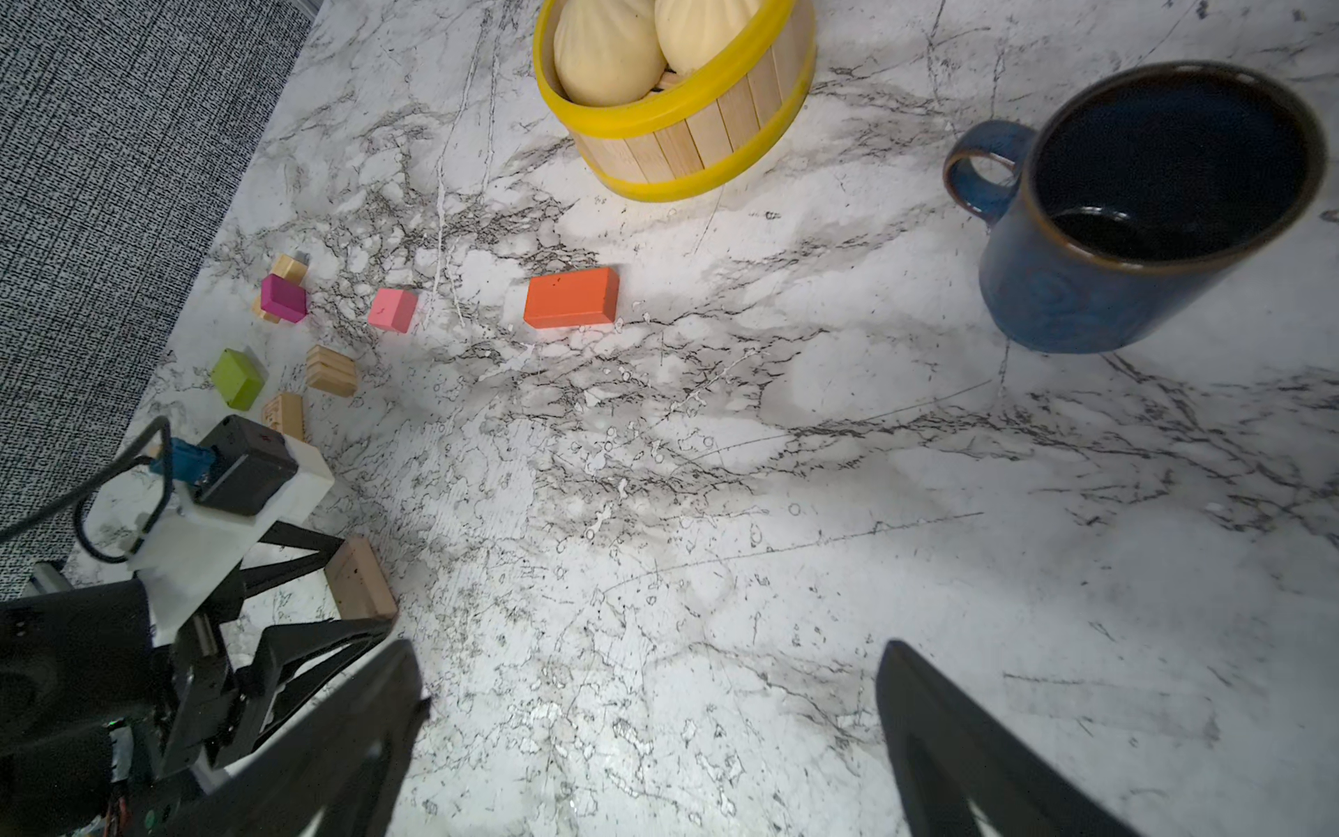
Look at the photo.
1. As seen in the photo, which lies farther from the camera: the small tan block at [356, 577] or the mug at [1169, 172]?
It would be the small tan block.
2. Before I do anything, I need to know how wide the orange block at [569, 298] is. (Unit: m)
Maybe 0.032 meters.
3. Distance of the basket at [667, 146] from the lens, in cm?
Around 26.1 centimeters.
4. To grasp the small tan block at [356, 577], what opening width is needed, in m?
Just about 0.035 meters.
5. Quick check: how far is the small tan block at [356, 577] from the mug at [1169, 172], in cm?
Straight line: 43.4 centimeters.
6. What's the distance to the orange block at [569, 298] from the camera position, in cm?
I'd say 29.2 centimeters.
